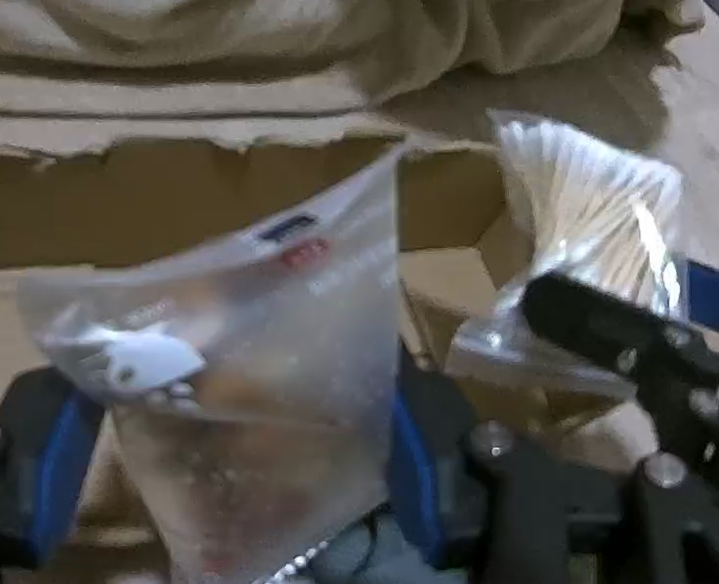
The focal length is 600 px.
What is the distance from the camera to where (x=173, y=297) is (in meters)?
0.09

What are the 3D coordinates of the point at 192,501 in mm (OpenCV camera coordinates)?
(-30, 42, 110)

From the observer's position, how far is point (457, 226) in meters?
0.29

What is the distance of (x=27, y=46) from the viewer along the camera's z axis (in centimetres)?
24.1

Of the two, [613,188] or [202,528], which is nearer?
[202,528]

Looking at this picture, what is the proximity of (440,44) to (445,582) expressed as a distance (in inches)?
11.89

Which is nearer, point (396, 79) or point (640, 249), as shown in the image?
point (640, 249)

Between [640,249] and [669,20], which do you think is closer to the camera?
[640,249]

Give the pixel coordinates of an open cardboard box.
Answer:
[2, 228]

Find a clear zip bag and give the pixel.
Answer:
(246, 364)

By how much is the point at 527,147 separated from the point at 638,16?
613 millimetres

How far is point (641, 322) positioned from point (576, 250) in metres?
0.04

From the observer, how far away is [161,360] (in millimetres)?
89

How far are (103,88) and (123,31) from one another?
0.115ft

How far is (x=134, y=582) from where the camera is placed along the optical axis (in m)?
0.17

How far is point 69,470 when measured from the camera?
0.265ft

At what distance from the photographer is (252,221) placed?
23.4 centimetres

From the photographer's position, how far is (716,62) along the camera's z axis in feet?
2.33

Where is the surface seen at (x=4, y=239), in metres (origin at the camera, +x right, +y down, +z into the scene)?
(-0.129, -0.015, 0.192)
